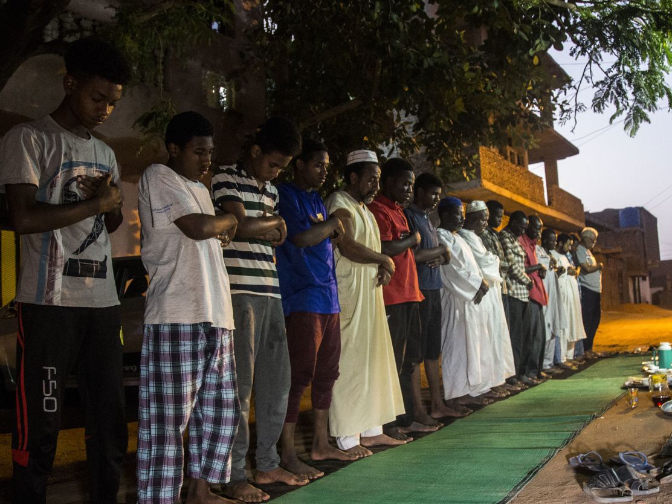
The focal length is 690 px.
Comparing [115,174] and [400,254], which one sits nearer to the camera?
[115,174]

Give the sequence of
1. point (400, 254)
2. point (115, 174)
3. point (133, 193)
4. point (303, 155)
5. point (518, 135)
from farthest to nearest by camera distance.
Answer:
point (133, 193) → point (518, 135) → point (400, 254) → point (303, 155) → point (115, 174)

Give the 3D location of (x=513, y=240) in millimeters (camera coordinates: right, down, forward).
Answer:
(2050, -130, 7780)

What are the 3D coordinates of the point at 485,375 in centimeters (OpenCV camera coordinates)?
(137, 113, 619)

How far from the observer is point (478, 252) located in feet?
21.6

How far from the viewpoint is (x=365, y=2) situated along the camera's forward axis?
627cm

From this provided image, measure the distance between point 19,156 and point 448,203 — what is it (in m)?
4.31

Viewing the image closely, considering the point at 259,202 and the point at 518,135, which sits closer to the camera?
the point at 259,202

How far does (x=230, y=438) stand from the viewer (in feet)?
10.3

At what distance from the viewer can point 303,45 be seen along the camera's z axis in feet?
27.2

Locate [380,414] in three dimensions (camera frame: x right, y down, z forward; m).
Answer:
(0.29, 1.08, 4.50)

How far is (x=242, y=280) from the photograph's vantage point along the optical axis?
11.5 ft

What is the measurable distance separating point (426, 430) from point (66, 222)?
3.29 meters

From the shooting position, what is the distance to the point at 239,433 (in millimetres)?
3429

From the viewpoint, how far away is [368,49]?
24.7 ft

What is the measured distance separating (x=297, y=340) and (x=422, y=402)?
192 cm

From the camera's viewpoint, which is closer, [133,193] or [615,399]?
[615,399]

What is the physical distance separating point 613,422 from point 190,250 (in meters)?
3.33

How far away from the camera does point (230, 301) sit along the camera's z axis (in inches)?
126

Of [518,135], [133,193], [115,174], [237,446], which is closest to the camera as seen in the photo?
[115,174]

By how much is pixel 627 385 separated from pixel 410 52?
12.3 ft

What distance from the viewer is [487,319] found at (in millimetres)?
6436

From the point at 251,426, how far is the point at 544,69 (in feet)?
19.5
